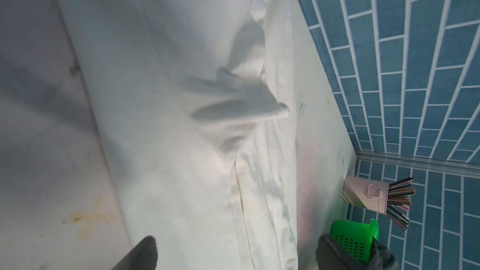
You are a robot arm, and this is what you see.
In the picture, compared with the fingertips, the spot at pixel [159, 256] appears lower.
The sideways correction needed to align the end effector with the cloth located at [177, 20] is 4.4cm left.
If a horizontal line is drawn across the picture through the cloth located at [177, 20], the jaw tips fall below it.
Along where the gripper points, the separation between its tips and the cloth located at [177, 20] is 11.1cm.
